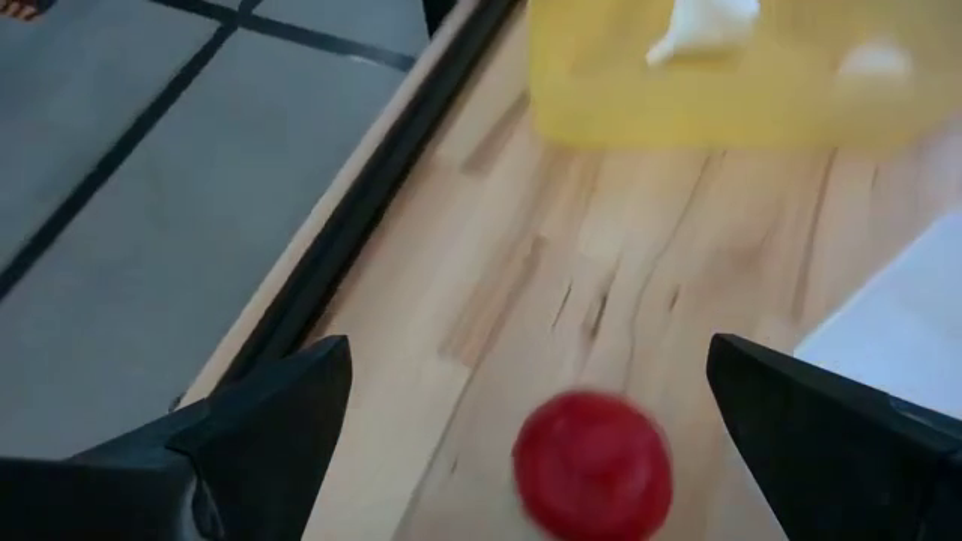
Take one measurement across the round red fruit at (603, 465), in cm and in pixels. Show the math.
Real size ~ 6.5 cm
Opposite edges: (514, 465), (671, 465)
Apparent size = 671 - 514 = 157 px
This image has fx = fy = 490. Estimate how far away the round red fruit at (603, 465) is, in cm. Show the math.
Distance from the camera = focal length * real size / apparent size = 490 * 6.5 / 157 = 20.3 cm
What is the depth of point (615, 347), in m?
0.27
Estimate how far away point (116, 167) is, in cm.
148.2
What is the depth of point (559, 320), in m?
0.27
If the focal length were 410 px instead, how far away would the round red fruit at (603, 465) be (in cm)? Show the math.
Distance from the camera = focal length * real size / apparent size = 410 * 6.5 / 157 = 17.0 cm
